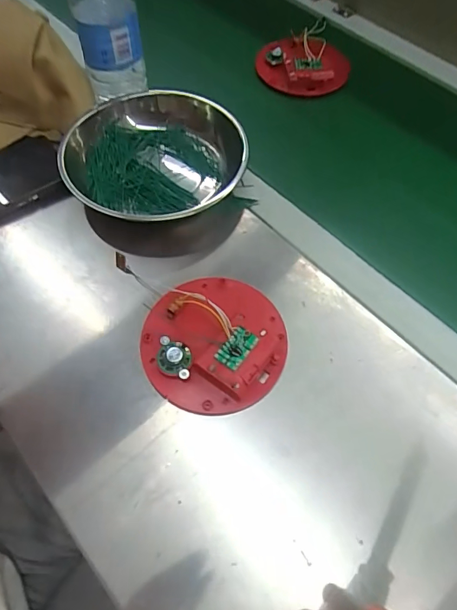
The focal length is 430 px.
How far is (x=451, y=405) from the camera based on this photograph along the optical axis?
354mm

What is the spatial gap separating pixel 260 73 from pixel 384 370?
0.396 meters

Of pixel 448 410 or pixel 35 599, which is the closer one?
pixel 448 410

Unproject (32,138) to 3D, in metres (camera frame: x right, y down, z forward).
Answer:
(-0.220, -0.188, 0.482)

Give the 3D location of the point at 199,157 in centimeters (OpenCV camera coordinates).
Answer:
(-3.2, -16.5, 47.8)

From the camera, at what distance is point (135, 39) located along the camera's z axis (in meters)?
0.463

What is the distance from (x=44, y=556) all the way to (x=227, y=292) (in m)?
0.330

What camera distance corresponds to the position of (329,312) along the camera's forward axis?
389mm

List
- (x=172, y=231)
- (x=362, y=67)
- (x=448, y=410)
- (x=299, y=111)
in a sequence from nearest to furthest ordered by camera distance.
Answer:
(x=448, y=410) < (x=172, y=231) < (x=362, y=67) < (x=299, y=111)

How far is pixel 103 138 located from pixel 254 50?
275 mm

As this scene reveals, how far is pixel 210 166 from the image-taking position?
1.543 ft

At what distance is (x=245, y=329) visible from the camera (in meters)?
0.355

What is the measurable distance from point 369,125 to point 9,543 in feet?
2.223

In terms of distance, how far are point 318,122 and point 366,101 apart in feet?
0.223

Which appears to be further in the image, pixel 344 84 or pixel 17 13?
pixel 344 84

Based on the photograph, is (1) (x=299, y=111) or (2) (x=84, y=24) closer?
(2) (x=84, y=24)

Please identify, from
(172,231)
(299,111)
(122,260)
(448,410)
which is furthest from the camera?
(299,111)

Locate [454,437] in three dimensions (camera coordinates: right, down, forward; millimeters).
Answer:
(185, 108, 350)

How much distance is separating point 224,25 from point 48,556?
60.1 cm

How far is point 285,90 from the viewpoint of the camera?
0.543 metres

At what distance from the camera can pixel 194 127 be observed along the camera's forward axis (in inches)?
19.24

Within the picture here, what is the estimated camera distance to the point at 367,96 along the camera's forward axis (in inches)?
22.28

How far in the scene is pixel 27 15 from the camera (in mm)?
447
